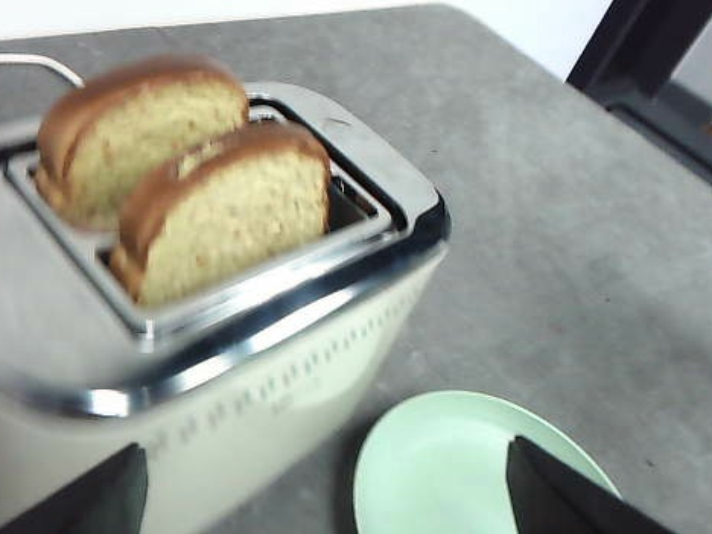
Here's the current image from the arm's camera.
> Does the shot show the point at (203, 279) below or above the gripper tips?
above
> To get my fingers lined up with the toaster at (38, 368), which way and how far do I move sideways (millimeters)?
left 99 mm
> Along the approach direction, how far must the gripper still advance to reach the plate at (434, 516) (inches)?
10.5 in
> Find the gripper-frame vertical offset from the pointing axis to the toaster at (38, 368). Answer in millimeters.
down 35 mm
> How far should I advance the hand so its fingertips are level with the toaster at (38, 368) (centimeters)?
10.5 cm
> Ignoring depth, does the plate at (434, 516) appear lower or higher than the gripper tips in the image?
lower
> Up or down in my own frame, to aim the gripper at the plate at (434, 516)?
down
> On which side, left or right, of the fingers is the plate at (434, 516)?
right
